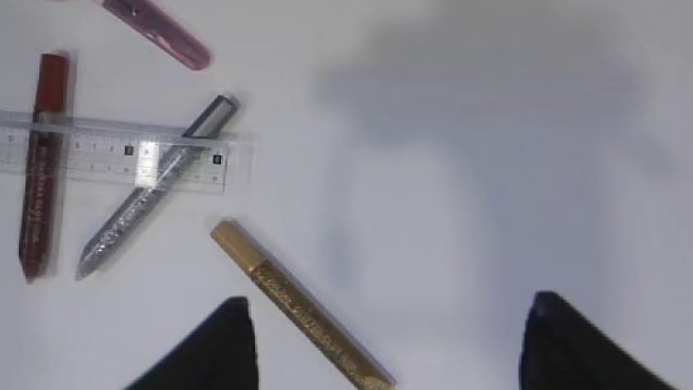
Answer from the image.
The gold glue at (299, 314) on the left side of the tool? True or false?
true
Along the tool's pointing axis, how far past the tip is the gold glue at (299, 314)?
17.3 centimeters
